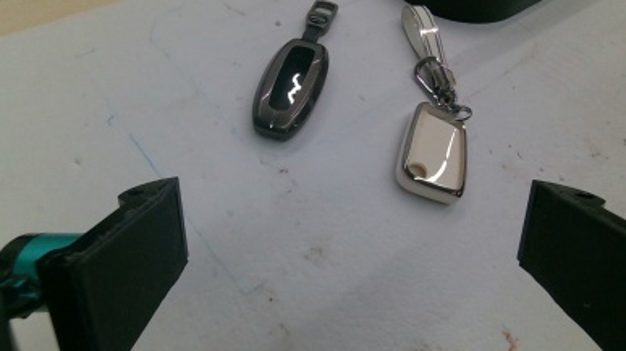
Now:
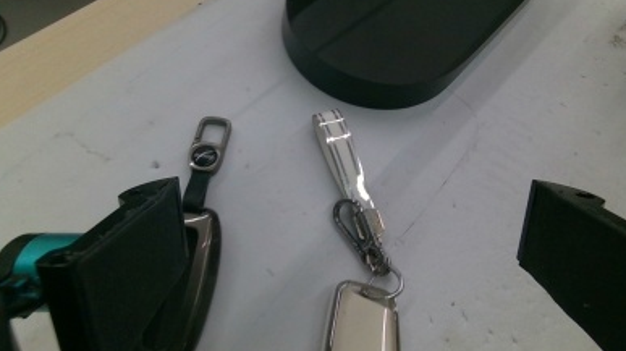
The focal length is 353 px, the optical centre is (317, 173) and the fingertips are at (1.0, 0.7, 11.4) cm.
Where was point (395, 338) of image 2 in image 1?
[462, 146]
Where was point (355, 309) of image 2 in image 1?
[430, 123]
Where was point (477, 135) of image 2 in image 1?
[536, 49]
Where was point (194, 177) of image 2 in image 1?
[310, 29]
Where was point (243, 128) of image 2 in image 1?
[345, 14]
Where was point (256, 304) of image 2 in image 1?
[349, 114]
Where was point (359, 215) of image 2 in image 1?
[437, 70]
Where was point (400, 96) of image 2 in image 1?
[475, 7]
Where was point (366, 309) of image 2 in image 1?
[439, 125]
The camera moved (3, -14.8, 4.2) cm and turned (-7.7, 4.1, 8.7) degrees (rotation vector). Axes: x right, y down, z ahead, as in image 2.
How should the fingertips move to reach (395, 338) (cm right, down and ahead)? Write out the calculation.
Same point in image 1: (462, 146)
Lens distortion: small
Without the rotation = (462, 146) rotated by (7.7, -4.1, -8.7) degrees = (427, 79)
Parallax in y = 79 − 338 = -259 px
Pixels from centre = 79 − 173 = -94 px
Depth = (focal length × move down − pixels from centre × move ahead) / parallax = (353 × (-14.8) − (-94) × 4.2) / (-259) = (-5224.4 − (-394.8)) / (-259) = -4829.6 / (-259) = 18.6 cm
Right of the camera = (x − centre x) × depth / focal length = (395 − 317) × 18.6 / 353 = 4.1 cm
Down from the camera = (y − centre y) × depth / focal length = (338 − 173) × 18.6 / 353 = 8.7 cm
From the fingertips = (right, down, depth) − fingertips = (4.1, 8.7, 18.6) − (1.0, 0.7, 11.4) = (3.1, 8.0, 7.2) cm
Between the fingers? no
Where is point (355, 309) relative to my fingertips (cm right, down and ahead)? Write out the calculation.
Same point in image 1: (430, 123)
Lens distortion: small
Without the rotation = (430, 123) rotated by (7.7, -4.1, -8.7) degrees = (393, 60)
Parallax in y = 60 − 309 = -249 px
Pixels from centre = 60 − 173 = -113 px
Depth = (focal length × move down − pixels from centre × move ahead) / parallax = (353 × (-14.8) − (-113) × 4.2) / (-249) = (-5224.4 − (-474.6)) / (-249) = -4749.8 / (-249) = 19.1 cm
Right of the camera = (x − centre x) × depth / focal length = (355 − 317) × 19.1 / 353 = 2.1 cm
Down from the camera = (y − centre y) × depth / focal length = (309 − 173) × 19.1 / 353 = 7.4 cm
From the fingertips = (right, down, depth) − fingertips = (2.1, 7.4, 19.1) − (1.0, 0.7, 11.4) = (1.1, 6.7, 7.7) cm
Between the fingers? no
